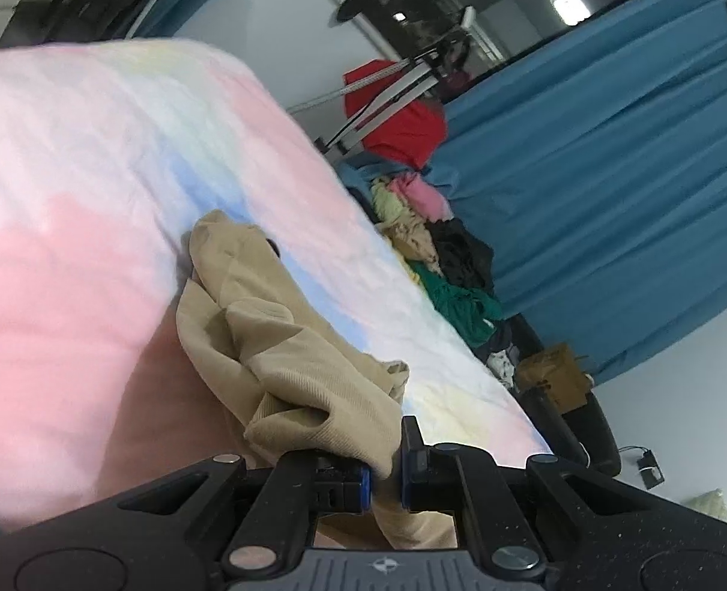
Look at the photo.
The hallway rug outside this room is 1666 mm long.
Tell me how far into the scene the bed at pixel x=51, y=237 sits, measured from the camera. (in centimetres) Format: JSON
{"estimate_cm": 28.0}

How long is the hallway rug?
The hallway rug is 1666 mm long.

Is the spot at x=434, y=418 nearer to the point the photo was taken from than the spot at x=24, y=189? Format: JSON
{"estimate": false}

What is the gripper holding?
A tan piece of cloth

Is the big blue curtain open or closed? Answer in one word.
Closed

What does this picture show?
A black gripper is working with a piece of tan fabric over a pastel-coloured bed, with a pile of clothes in the background.

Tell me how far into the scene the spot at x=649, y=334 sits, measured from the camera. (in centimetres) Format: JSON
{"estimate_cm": 203.9}

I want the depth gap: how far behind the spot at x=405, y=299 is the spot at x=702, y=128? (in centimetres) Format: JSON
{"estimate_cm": 67.8}

